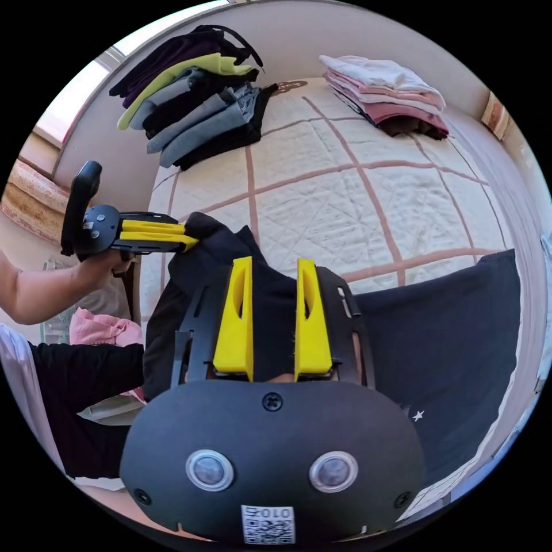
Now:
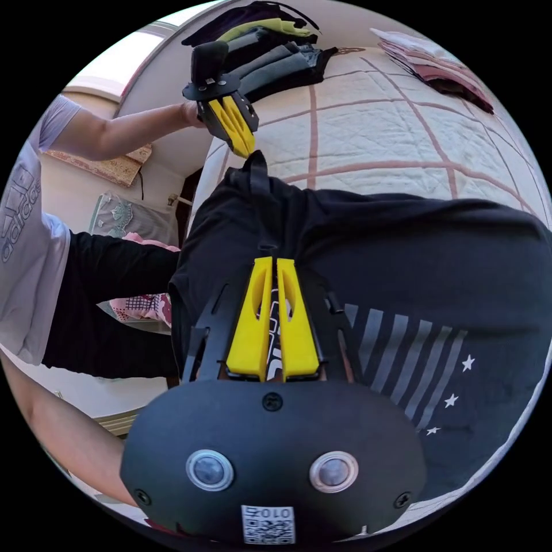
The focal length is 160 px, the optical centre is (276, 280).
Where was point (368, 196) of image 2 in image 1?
hidden
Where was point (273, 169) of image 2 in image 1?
hidden
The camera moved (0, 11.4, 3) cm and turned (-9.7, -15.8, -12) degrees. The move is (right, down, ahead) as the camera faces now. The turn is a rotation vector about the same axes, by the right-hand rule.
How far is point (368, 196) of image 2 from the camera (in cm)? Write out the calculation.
In image 1: hidden, so can't triangulate
Depth ≈ 13.6 cm
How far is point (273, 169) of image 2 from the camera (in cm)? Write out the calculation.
In image 1: hidden, so can't triangulate
Depth ≈ 20.5 cm
